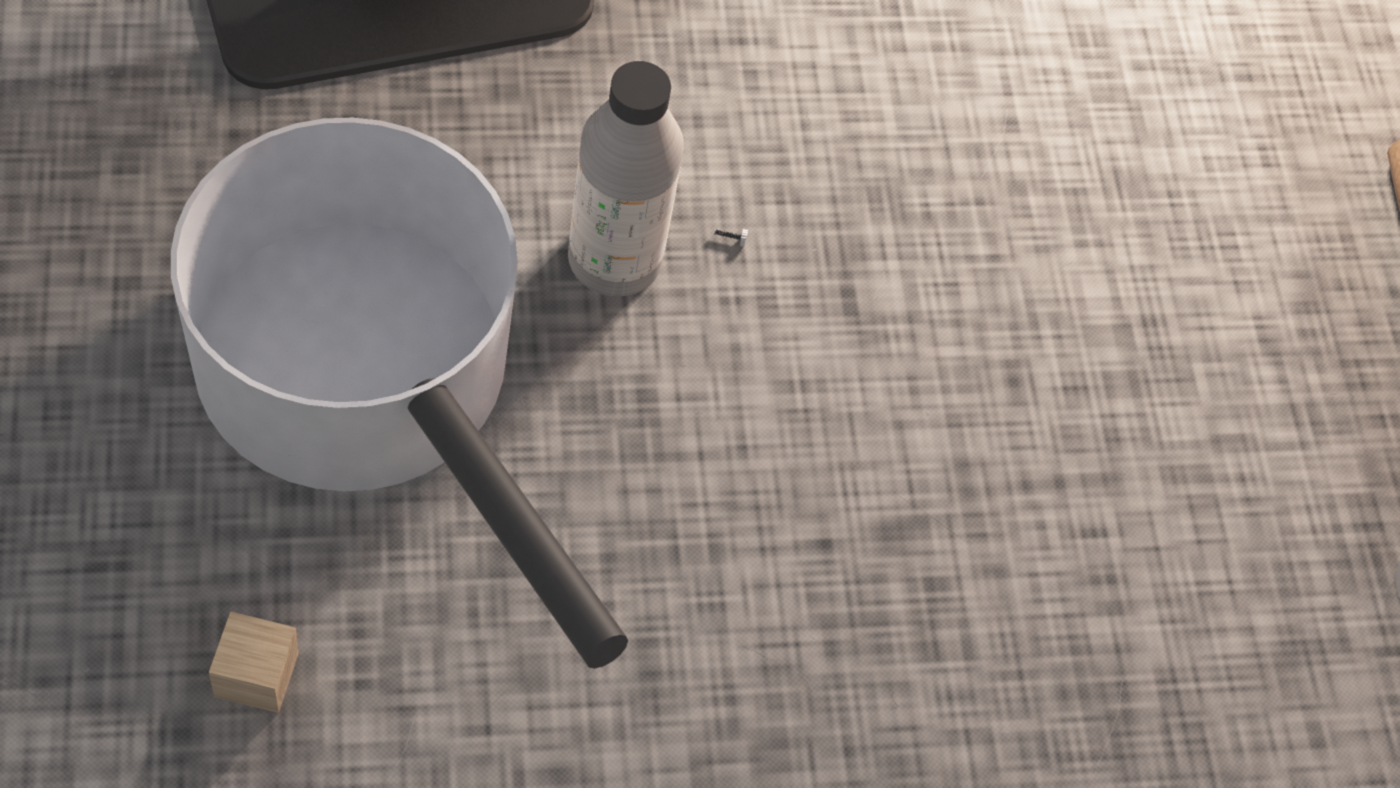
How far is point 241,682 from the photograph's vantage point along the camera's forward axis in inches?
40.43

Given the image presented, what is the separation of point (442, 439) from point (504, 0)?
0.349 metres

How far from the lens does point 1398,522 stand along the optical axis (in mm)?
1178

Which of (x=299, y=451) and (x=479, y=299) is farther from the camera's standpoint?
(x=479, y=299)

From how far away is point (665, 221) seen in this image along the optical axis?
1.146m

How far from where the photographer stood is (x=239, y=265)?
3.829 ft

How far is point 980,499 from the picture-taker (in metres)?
1.155

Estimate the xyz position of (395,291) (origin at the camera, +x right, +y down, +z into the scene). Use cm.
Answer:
(-16.5, -5.6, 117.1)

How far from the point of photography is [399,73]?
1246mm

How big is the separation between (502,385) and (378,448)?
0.101m

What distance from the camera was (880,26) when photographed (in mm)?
1304

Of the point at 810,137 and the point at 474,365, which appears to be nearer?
the point at 474,365

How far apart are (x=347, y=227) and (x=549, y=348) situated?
0.432 feet

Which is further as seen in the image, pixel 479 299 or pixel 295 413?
pixel 479 299

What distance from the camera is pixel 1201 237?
125.5 centimetres

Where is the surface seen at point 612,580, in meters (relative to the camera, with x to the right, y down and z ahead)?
(-0.045, 0.096, 1.107)

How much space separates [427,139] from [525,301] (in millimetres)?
116
